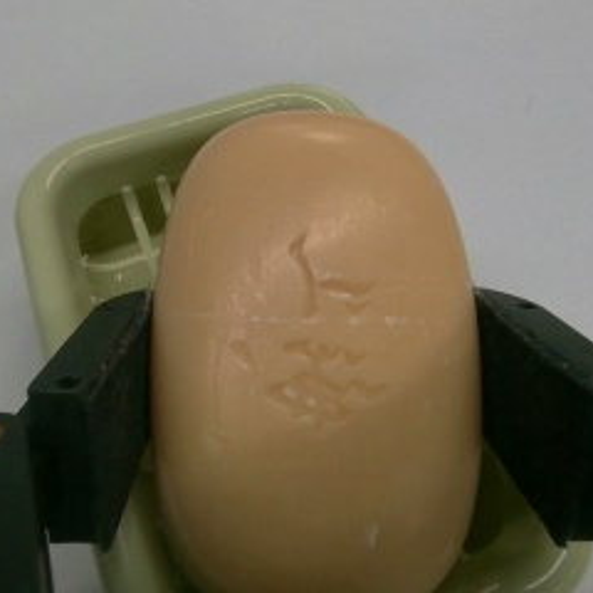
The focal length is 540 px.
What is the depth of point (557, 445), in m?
0.070
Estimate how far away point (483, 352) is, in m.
0.086
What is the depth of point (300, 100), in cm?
12.9
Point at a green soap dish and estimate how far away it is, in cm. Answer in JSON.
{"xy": [95, 203], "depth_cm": 12.7}
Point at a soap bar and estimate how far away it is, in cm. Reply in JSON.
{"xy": [317, 441], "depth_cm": 7.0}
